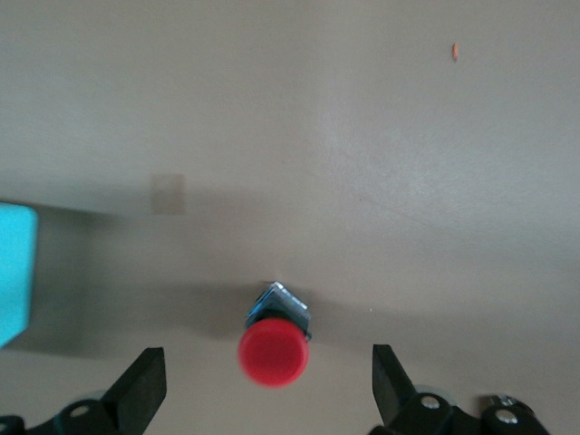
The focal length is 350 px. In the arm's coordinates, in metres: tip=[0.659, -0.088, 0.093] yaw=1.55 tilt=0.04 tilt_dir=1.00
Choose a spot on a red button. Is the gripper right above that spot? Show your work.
Red button: pixel (274, 350)
Where the gripper would land: (272, 331)
Gap right in the image ≈ 0.000 m
Gap up in the image ≈ -0.010 m
Image right, in the arm's axes = (cos(yaw), sin(yaw)) = (cos(1.55), sin(1.55)) = (0.021, 1.000)
Image up, in the arm's axes = (-sin(yaw), cos(yaw)) = (-1.000, 0.021)
Move = gap right × image right + gap up × image up = 0.000 × (0.021, 1.000) + (-0.010) × (-1.000, 0.021) = (0.010, 0.000) m
Goal = tip + move = (0.659, -0.088) + (0.010, 0.000) = (0.669, -0.088) m
Distance to move = √(0.010² + 0.000²) = 0.010 m
Lined up (within 0.02 m)? 0.010 < 0.02, so yes
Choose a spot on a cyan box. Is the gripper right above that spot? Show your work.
Cyan box: pixel (15, 269)
Where the gripper would land: (272, 331)
Gap right in the image ≈ -0.171 m
Gap up in the image ≈ 0.026 m
Image right, in the arm's axes = (cos(yaw), sin(yaw)) = (cos(1.55), sin(1.55)) = (0.021, 1.000)
Image up, in the arm's axes = (-sin(yaw), cos(yaw)) = (-1.000, 0.021)
Move = gap right × image right + gap up × image up = -0.171 × (0.021, 1.000) + 0.026 × (-1.000, 0.021) = (-0.030, -0.170) m
Goal = tip + move = (0.659, -0.088) + (-0.030, -0.170) = (0.629, -0.258) m
Distance to move = √((-0.030)² + (-0.170)²) = 0.173 m
Lined up (within 0.02 m)? 0.173 ≥ 0.02, so no
